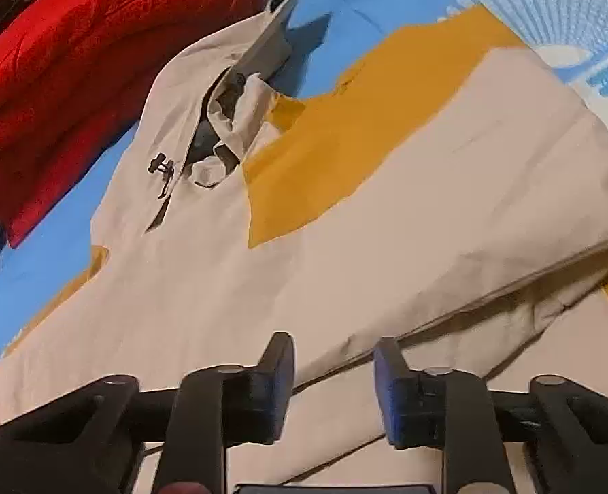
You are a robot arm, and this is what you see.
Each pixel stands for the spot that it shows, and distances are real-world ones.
(1) What's the straight distance from the spot at (x=519, y=69) over to the spot at (x=481, y=85)? Tell me briefly.
Solution: Straight line: 25 millimeters.
(2) camera to the spot at (x=556, y=353) distance pls
Tell me briefly.
Solution: The depth is 210 millimeters.
(3) If I'm looking through this camera, how far away is the spot at (x=26, y=258)? Tell me briefly.
Solution: I'd estimate 690 millimeters.
